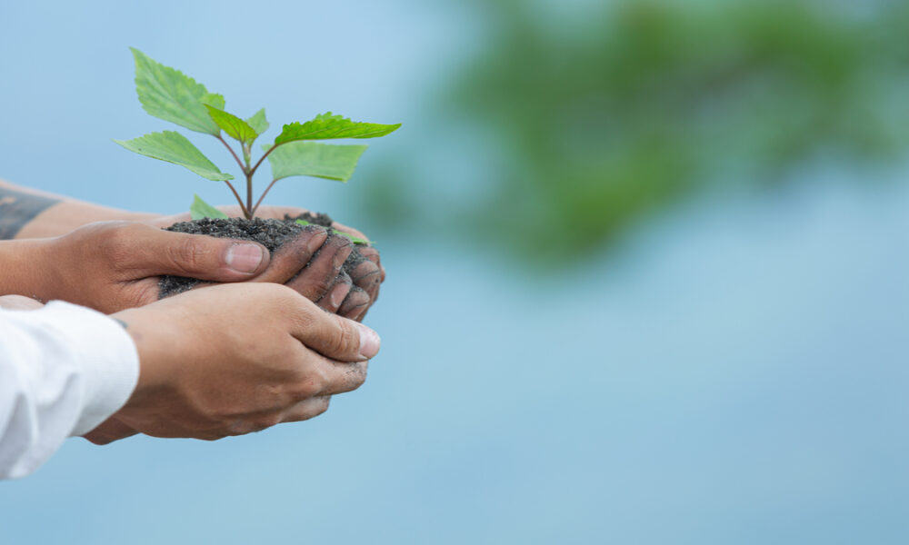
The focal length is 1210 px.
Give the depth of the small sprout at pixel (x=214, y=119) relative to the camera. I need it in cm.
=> 74.1 cm
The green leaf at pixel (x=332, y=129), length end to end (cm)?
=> 7.4 cm
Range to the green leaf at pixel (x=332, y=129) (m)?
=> 0.736 m
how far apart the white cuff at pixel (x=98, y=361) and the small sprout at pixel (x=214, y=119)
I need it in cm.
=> 19.7 cm
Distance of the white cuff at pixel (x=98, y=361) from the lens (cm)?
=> 60.4 cm
